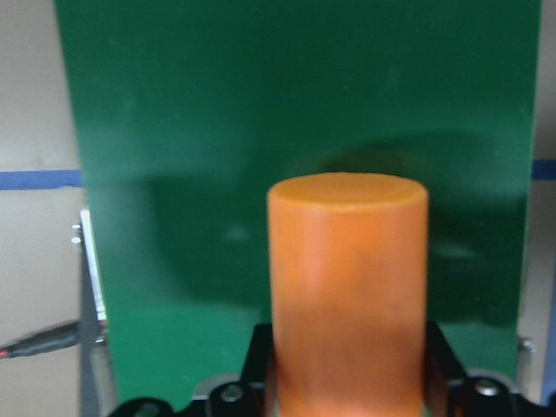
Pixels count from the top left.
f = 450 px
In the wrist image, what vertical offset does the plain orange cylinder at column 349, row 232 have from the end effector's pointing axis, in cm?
up 5.0 cm

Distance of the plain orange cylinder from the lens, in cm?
11.8 cm

